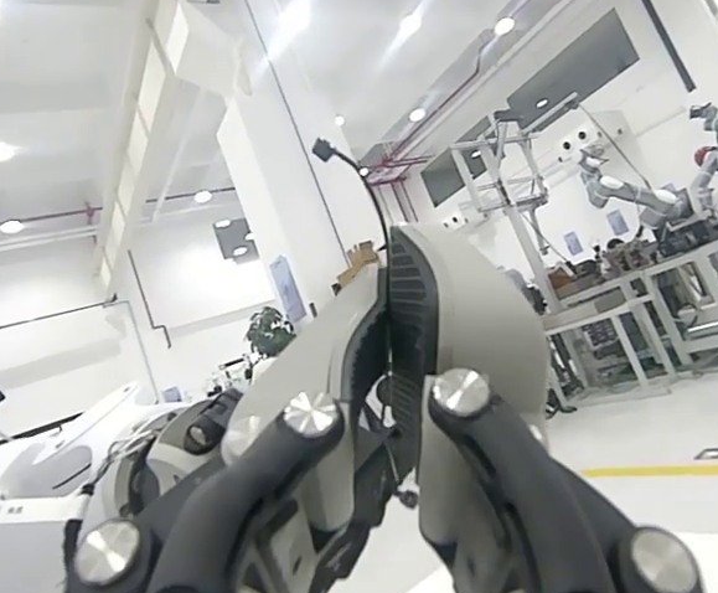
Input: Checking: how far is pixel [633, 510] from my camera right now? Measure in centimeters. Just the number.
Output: 227.8
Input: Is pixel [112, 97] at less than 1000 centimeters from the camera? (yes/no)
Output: Yes
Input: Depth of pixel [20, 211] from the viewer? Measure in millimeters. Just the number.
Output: 6097
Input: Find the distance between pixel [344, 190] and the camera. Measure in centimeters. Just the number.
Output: 414.9
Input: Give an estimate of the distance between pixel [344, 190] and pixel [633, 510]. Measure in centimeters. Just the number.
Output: 280.4
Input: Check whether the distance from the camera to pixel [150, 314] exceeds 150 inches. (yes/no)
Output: Yes
